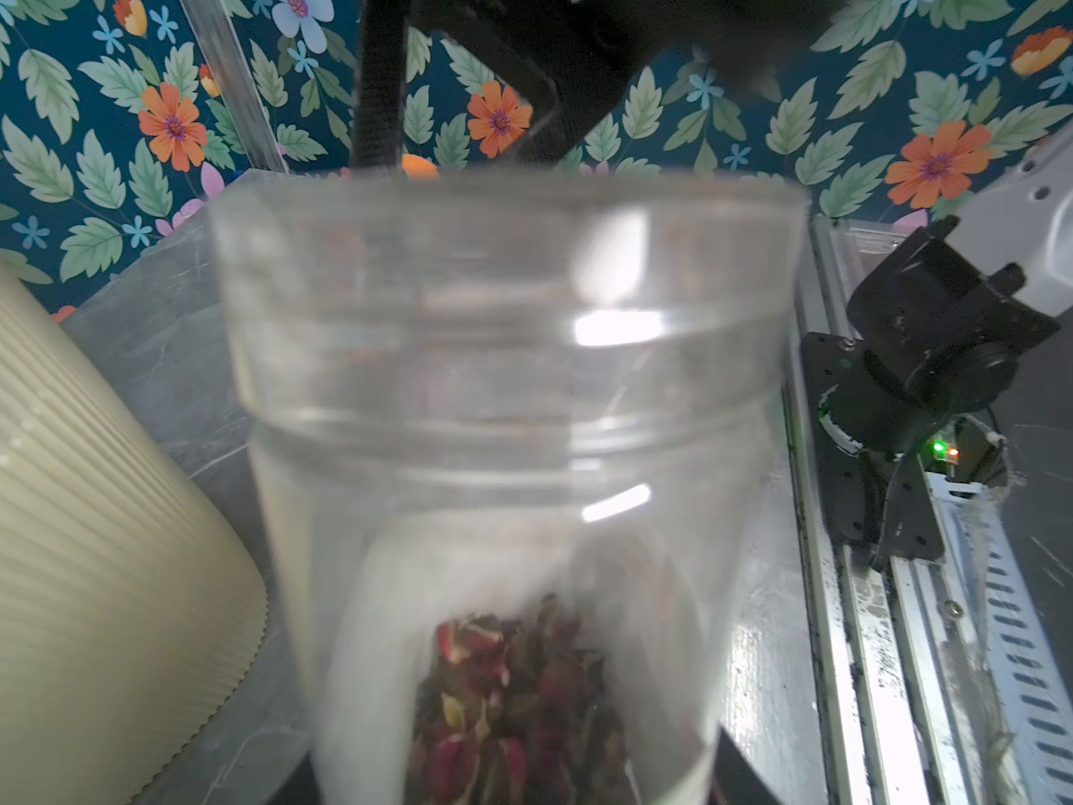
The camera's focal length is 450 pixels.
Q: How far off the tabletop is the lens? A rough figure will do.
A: Approximately 31 cm.
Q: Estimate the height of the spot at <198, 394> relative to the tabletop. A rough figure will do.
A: Approximately 0 cm.
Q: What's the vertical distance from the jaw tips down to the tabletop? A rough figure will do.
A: Approximately 21 cm.
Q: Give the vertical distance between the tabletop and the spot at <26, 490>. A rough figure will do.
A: Approximately 17 cm.
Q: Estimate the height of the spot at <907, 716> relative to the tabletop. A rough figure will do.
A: Approximately 0 cm.
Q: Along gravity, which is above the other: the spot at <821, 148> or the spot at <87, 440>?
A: The spot at <87, 440>.
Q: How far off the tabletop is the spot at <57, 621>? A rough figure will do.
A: Approximately 12 cm.
